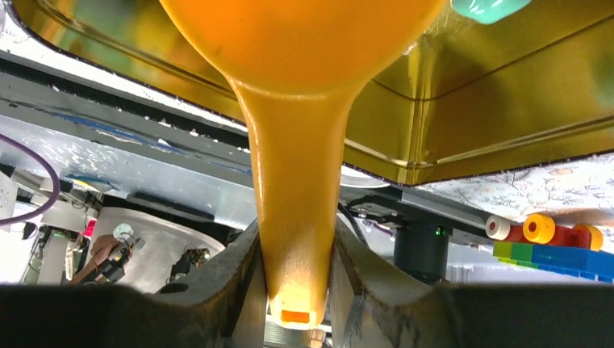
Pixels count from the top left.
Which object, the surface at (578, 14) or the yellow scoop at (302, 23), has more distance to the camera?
surface at (578, 14)
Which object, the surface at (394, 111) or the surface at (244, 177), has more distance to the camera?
surface at (244, 177)
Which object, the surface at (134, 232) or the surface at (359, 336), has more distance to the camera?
surface at (134, 232)
